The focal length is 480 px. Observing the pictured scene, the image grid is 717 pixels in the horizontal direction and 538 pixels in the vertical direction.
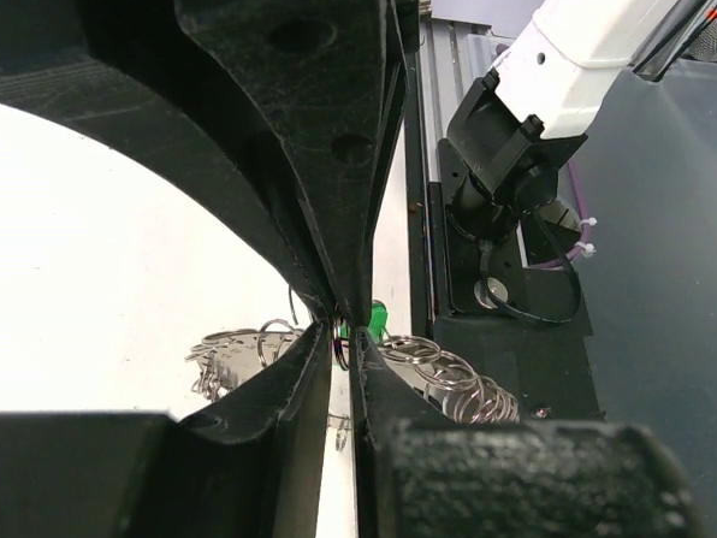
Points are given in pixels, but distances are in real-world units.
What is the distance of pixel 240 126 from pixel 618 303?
43.6cm

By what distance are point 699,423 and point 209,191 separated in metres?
0.447

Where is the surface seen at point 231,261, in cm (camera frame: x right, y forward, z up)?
(-11.0, 40.8, 0.6)

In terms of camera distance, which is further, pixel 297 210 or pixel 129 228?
pixel 129 228

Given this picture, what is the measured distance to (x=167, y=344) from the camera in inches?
14.41

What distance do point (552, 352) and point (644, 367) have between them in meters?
0.082

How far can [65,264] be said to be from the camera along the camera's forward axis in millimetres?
389

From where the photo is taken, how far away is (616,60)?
0.281 meters

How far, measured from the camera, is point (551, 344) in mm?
404

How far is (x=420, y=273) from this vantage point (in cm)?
43.1

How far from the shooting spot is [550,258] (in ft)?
1.480

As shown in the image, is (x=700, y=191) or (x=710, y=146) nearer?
(x=700, y=191)

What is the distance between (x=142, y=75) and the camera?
6.4 cm

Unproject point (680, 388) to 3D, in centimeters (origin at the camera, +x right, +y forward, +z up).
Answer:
(27.4, 39.8, -10.1)

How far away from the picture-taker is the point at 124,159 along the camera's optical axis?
448mm

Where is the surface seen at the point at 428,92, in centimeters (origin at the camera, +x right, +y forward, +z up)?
(8.1, 54.7, 20.3)

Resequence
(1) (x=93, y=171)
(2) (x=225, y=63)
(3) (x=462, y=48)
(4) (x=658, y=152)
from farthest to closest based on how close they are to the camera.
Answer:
(3) (x=462, y=48), (4) (x=658, y=152), (1) (x=93, y=171), (2) (x=225, y=63)

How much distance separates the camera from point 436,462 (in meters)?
0.032

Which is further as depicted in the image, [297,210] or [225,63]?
[297,210]

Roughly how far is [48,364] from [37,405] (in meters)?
0.031

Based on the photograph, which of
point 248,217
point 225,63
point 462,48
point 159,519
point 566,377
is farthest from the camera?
point 462,48

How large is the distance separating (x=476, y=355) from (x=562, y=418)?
3.21 inches

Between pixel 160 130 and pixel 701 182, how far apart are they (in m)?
0.616
